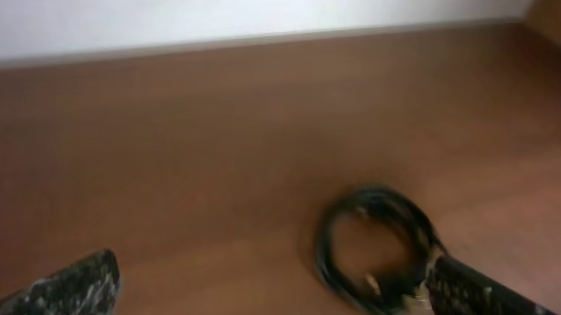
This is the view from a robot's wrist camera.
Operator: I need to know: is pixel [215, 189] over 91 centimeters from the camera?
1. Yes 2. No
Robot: 2
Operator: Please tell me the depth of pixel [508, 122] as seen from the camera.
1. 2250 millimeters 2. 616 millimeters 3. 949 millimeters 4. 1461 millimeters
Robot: 2
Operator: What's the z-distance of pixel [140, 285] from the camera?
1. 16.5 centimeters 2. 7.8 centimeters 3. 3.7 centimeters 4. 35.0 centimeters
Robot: 4
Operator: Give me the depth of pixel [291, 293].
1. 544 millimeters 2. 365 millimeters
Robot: 2
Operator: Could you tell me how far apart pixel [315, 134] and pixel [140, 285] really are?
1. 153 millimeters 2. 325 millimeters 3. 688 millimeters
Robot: 2
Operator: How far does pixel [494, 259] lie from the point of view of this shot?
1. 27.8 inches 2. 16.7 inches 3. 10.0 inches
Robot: 2
